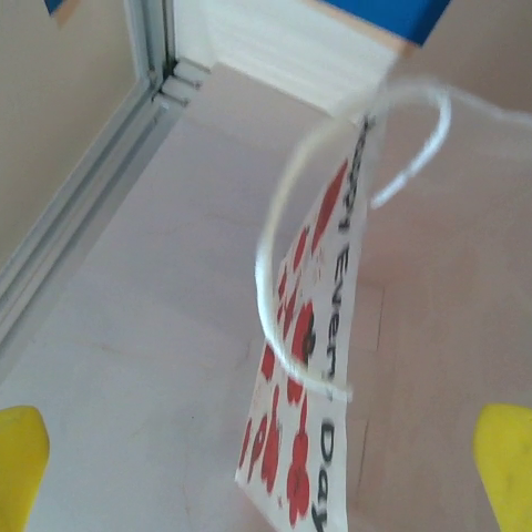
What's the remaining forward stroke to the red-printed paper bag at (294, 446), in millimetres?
about 82 mm
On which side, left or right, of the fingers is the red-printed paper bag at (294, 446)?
right
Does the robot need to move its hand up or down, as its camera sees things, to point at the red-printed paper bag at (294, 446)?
down
